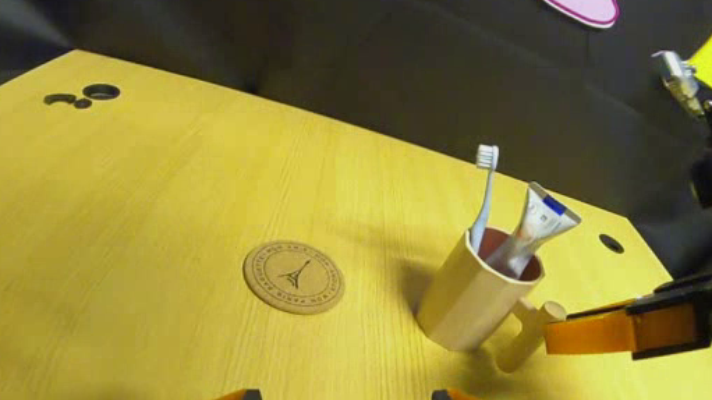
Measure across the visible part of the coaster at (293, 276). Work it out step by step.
Real size ~ 8.9 cm
Edges: (246, 258), (340, 296)
Apparent size = sqrt((340 - 246)**2 + (296 - 258)**2) = 101 px
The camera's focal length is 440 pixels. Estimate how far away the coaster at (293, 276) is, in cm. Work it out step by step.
Distance = focal length * real size / apparent size = 440 * 8.9 / 101 = 38.8 cm
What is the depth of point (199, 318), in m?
0.302
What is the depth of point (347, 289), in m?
0.387
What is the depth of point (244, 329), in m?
0.310
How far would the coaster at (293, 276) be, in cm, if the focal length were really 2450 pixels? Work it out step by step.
Distance = focal length * real size / apparent size = 2450 * 8.9 / 101 = 215.9 cm
